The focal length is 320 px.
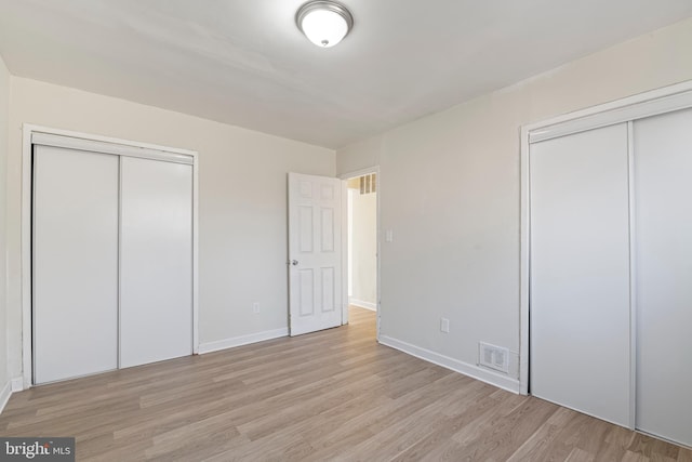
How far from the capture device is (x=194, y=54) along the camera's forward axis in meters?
2.13

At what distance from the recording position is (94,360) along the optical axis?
9.15ft

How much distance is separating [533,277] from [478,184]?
0.88 meters

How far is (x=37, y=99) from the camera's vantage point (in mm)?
2541

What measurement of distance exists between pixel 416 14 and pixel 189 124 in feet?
8.25

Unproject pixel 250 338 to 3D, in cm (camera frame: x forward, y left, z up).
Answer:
(364, 109, -122)

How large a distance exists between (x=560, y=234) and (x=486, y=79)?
4.24 feet

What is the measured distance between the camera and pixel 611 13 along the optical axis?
1.73 m

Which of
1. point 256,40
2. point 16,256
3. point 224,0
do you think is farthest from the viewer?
point 16,256

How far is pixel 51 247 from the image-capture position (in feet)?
8.54

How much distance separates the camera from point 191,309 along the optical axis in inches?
129

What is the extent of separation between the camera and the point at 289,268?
3.94m

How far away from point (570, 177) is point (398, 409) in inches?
80.2

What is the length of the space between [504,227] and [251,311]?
278 centimetres

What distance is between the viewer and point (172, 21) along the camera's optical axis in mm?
1800

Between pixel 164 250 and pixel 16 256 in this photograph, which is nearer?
pixel 16 256

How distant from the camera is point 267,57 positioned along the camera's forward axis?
7.11 ft

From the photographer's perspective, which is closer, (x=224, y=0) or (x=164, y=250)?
(x=224, y=0)

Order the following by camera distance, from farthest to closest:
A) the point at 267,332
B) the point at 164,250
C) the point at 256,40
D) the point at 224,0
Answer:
the point at 267,332, the point at 164,250, the point at 256,40, the point at 224,0

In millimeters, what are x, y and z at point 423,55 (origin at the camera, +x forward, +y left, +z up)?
(2141, -520, 1177)

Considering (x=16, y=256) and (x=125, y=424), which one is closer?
(x=125, y=424)

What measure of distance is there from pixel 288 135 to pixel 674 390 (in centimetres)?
389

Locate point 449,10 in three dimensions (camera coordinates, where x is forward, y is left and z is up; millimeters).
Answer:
(1703, -552, 1179)
